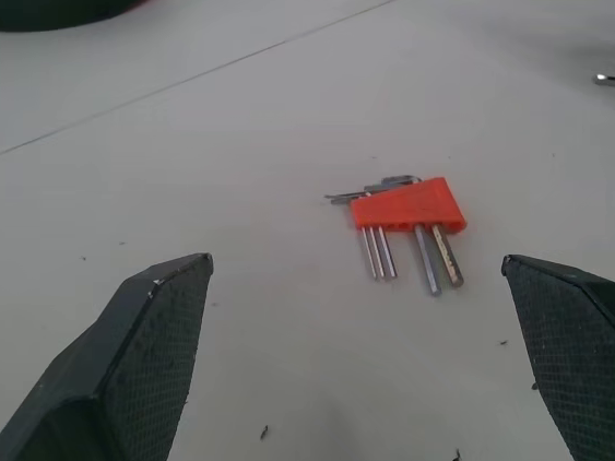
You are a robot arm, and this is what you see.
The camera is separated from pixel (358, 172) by 22.3 cm.
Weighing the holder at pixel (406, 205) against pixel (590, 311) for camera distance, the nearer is pixel (590, 311).
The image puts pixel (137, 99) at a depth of 26.2 cm.
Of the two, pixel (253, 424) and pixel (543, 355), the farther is pixel (253, 424).
